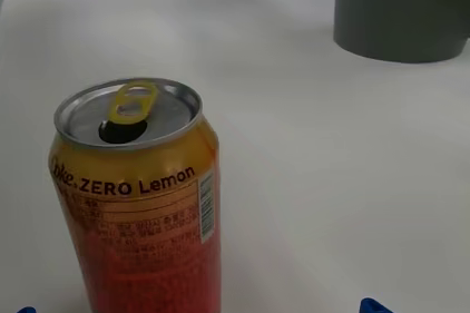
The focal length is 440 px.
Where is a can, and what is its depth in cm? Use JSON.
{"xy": [137, 186], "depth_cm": 14.8}
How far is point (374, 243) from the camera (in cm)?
27.8
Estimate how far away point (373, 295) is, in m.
0.245
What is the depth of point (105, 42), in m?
0.593
